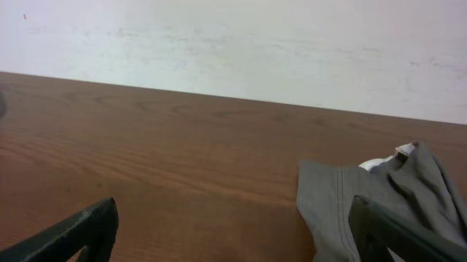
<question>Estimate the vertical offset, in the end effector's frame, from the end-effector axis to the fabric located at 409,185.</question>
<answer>Down: 12.8 cm.</answer>
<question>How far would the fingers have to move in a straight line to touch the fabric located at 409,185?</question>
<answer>Around 32.9 cm.</answer>
